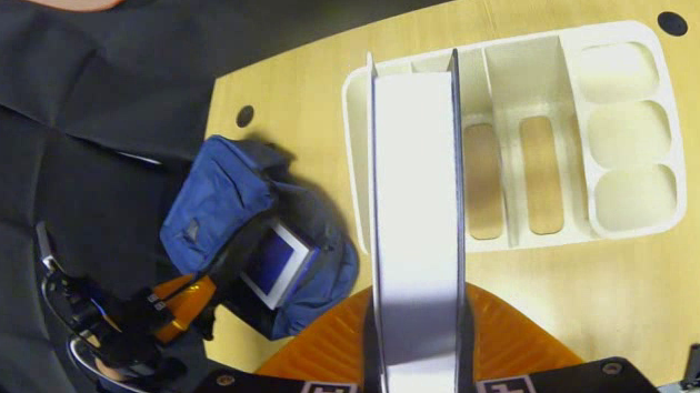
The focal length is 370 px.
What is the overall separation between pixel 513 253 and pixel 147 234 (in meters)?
1.207

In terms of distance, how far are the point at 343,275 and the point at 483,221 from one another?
230 mm

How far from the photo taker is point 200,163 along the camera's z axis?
1.993 ft

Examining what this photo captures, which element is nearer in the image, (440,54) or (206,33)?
(440,54)

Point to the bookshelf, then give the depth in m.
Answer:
(515, 140), 0.444 m

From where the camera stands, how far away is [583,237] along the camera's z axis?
0.387 m

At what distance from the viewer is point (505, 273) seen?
1.450 ft

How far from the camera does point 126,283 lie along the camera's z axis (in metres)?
1.068

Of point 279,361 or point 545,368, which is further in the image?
point 279,361

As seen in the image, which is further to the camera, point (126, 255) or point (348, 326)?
point (126, 255)

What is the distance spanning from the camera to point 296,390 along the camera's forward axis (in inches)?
3.12

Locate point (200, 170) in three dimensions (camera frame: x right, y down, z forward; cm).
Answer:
(-27.2, -4.3, 60.8)

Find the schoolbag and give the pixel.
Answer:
[226,223]

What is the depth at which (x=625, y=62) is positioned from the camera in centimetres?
24.3

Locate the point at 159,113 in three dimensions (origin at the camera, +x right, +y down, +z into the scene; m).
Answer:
(-0.462, -0.197, 0.747)

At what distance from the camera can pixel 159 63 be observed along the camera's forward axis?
1.970 ft

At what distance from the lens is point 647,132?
0.243 m

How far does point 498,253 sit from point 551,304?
0.112 metres

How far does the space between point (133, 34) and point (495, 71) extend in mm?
605
